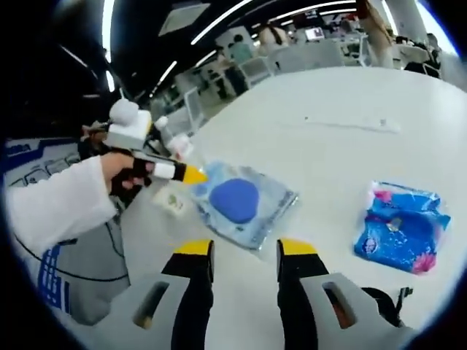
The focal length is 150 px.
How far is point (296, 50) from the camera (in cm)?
73.1
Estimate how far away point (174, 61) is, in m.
3.440
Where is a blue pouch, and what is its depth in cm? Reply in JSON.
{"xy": [257, 219], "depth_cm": 21.6}
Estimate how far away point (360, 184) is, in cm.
17.2
